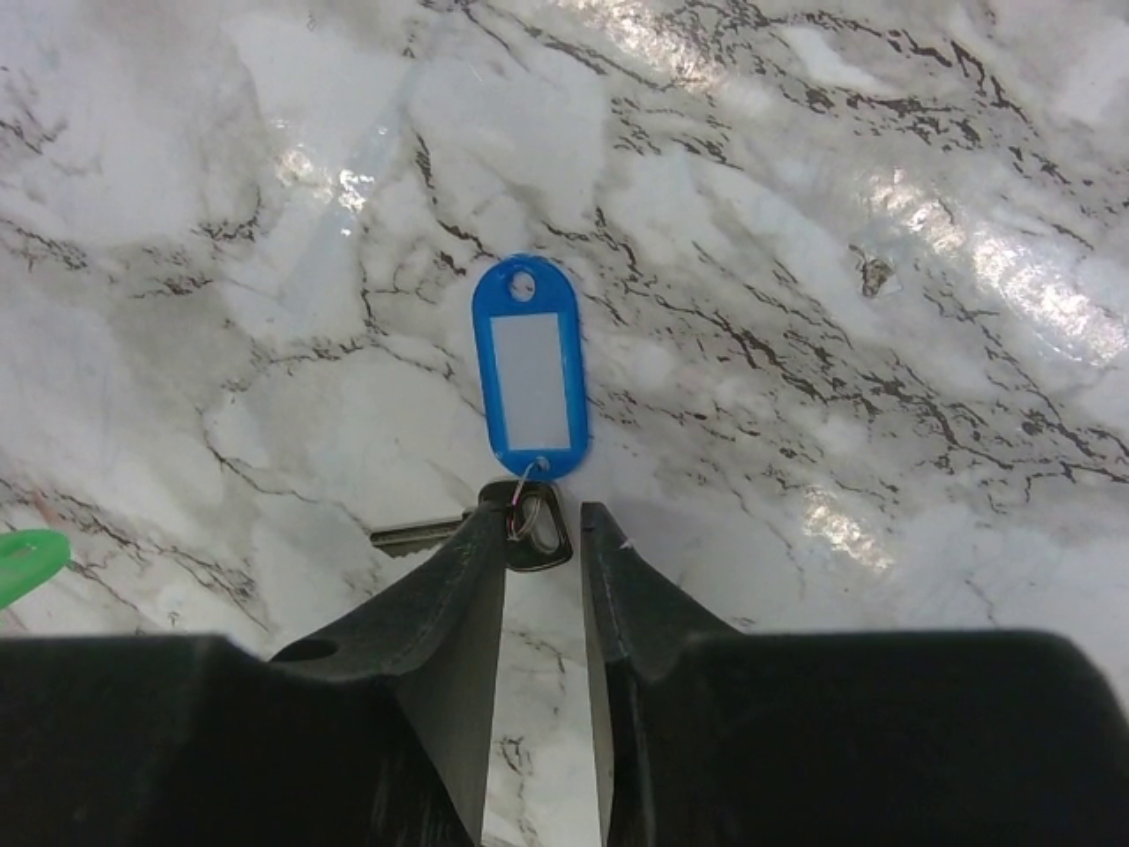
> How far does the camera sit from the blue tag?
about 146mm
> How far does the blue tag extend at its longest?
about 50mm
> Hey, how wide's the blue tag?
about 23mm
